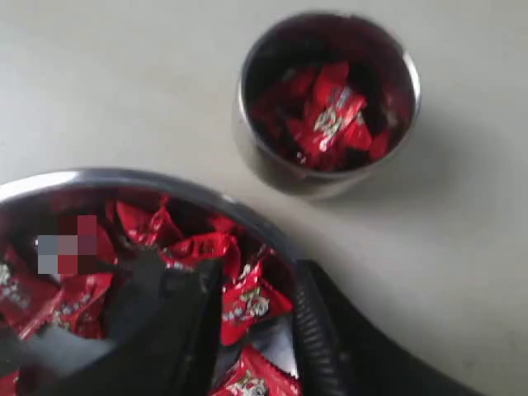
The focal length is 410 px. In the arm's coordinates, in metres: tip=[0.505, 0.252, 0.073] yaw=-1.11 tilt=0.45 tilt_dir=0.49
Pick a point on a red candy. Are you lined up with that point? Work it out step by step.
Red candy: at (253, 377)
Spot straight below the gripper: (260, 262)
Gap right in the picture ≈ -0.003 m
Gap up in the picture ≈ -0.052 m
Picture right, in the arm's axes = (cos(yaw), sin(yaw)) = (cos(-1.11), sin(-1.11)) = (0.445, -0.896)
Picture up, in the arm's axes = (-sin(yaw), cos(yaw)) = (0.896, 0.445)
Move = gap right · picture right + gap up · picture up = -0.003 · (0.445, -0.896) + (-0.052) · (0.896, 0.445) = (-0.048, -0.020) m
Goal = tip + move = (0.505, 0.252) + (-0.048, -0.020) = (0.457, 0.232) m
Distance to move = √((-0.048)² + (-0.020)²) = 0.052 m
Lined up (within 0.02 m)? 0.052 ≥ 0.02, so no
